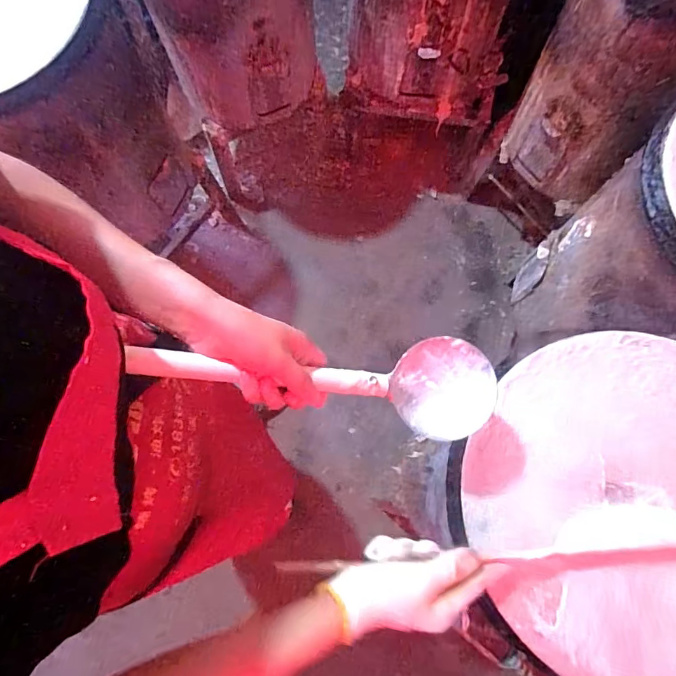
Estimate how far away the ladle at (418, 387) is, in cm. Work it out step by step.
Opposite edges: (127, 373), (494, 373)
Real size ~ 31.3 cm
Size in pixels = 494 - 127 = 367 px
Focal length ~ 460 px
Depth = focal length * real size / size in pixels = 460 * 31.3 / 367 = 39.2 cm
